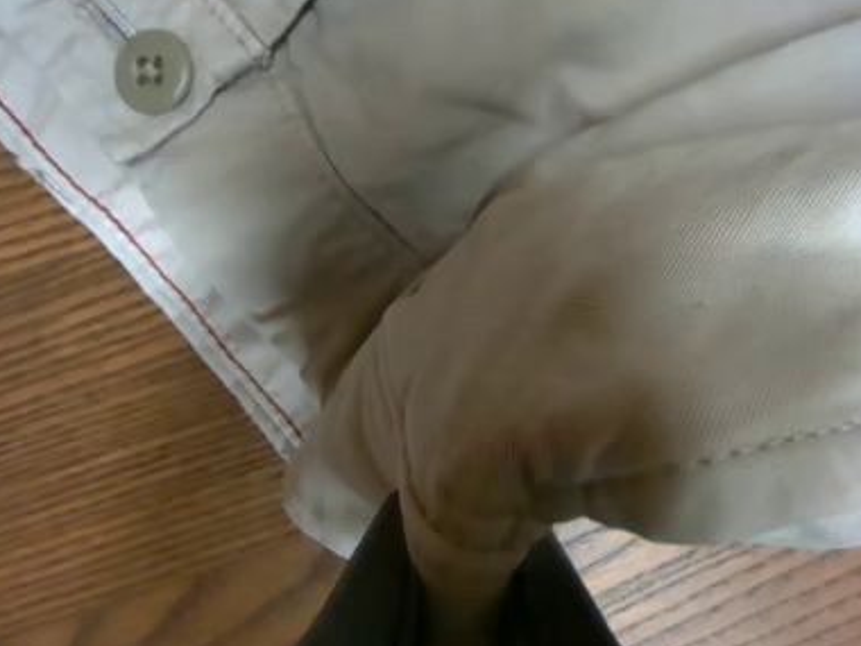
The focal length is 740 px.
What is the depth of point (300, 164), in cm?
17.1
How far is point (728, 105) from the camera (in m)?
0.165
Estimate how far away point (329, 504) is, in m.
0.172
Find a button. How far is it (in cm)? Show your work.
Position in the image: (152, 62)
Endpoints: (154, 30), (154, 114)
Size in the image = 114 - 30 = 84 px
Physical size: about 1.8 cm
Depth = focal length * physical size / size in the image = 740 * 1.8 / 84 = 15.9 cm
